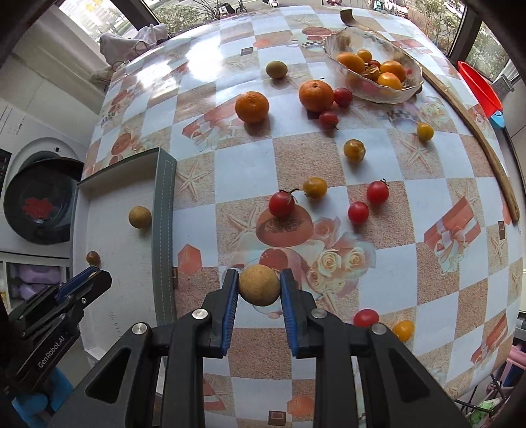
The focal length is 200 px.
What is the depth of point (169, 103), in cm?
25.1
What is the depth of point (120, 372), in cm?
4.4
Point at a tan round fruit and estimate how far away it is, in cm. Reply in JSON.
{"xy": [260, 287], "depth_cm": 10.4}
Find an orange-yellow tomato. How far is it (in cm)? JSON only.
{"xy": [404, 329], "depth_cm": 13.0}
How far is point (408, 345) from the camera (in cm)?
13.6
